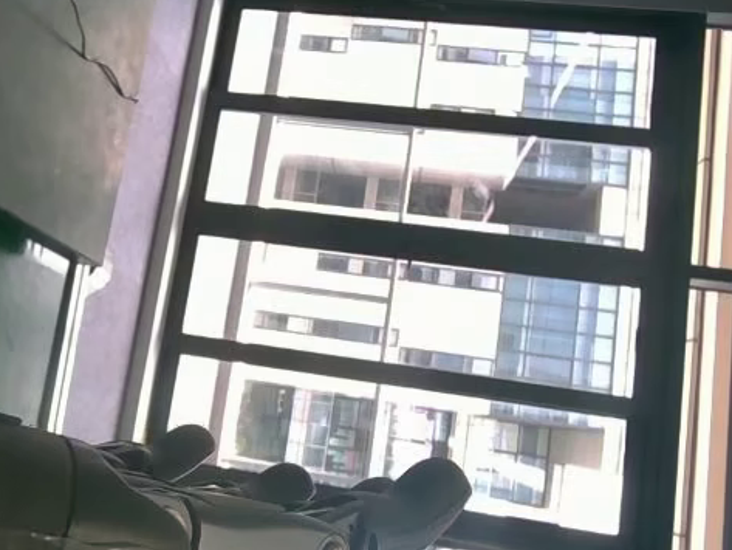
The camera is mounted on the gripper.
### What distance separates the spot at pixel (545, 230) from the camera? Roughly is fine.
From where the picture was taken, the spot at pixel (545, 230) is about 241 centimetres away.

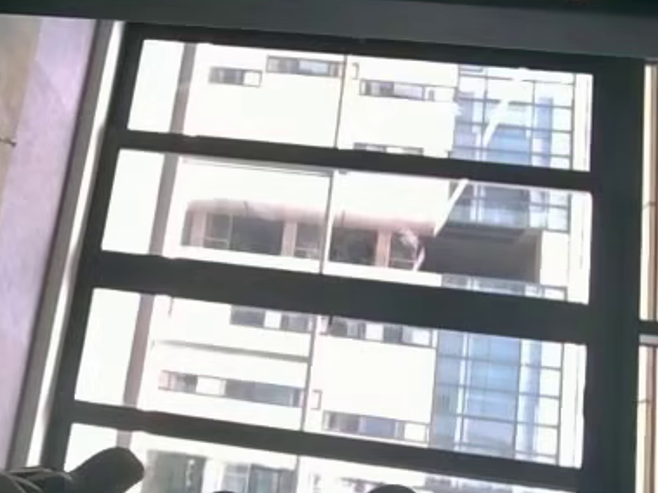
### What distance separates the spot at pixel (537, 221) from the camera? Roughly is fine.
From where the picture was taken, the spot at pixel (537, 221) is about 248 centimetres away.

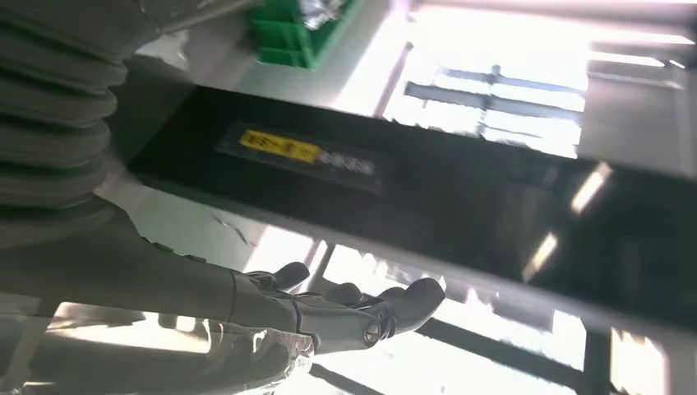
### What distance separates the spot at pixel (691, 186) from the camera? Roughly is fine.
From where the picture was taken, the spot at pixel (691, 186) is about 26 centimetres away.

